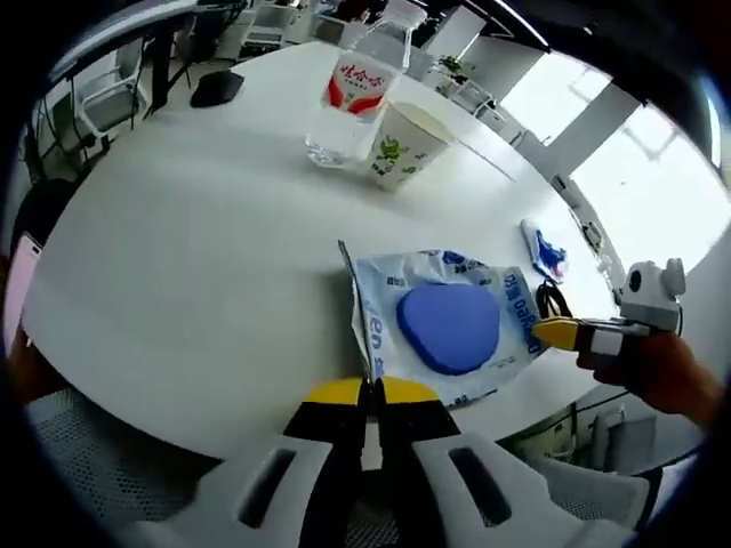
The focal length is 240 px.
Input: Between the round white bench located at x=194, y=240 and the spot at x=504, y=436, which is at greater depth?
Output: spot at x=504, y=436
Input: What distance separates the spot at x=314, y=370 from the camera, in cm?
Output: 12.8
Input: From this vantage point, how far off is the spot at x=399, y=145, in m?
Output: 0.193
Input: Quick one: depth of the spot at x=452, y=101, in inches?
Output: 99.5
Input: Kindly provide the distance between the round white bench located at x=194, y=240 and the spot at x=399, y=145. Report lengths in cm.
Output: 18.1
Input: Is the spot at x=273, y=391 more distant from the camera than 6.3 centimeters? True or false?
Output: true
